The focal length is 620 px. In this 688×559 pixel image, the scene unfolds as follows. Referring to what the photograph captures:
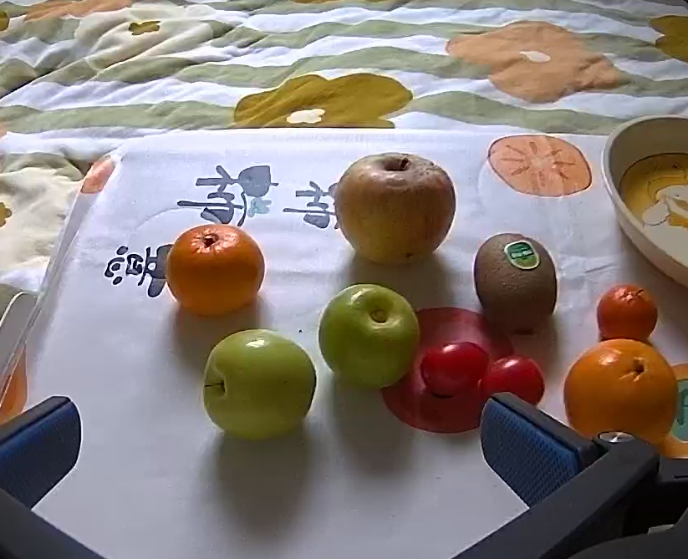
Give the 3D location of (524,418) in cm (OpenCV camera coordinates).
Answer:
(3.9, 2.9, 12.7)

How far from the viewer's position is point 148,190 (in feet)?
1.50

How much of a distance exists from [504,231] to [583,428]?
0.553 feet

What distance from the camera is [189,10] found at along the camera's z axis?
3.704 feet

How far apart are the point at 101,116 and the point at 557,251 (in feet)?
2.49

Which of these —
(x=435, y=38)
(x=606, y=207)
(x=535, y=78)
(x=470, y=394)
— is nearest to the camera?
(x=470, y=394)

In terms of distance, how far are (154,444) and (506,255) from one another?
0.716 feet

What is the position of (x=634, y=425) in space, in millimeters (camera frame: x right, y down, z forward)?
(138, 69, 268)

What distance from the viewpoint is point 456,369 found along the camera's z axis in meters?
0.31

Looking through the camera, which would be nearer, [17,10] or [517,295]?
[517,295]

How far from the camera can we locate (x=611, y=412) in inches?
10.65

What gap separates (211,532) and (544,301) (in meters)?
0.21

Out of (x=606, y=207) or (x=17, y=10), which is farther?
(x=17, y=10)

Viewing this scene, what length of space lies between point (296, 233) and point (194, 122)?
1.721ft

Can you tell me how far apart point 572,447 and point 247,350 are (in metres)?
0.20

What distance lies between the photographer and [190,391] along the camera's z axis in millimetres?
332

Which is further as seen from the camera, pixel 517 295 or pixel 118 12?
pixel 118 12

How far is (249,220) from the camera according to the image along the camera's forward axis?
42.8 centimetres

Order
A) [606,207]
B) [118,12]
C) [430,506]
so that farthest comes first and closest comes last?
[118,12] → [606,207] → [430,506]

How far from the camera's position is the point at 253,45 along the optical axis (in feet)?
3.42

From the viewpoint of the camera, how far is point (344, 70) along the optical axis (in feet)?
3.00

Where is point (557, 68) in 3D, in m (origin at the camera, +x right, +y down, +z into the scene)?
(0.350, -0.336, 0.927)

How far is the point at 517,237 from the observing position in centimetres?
35.6
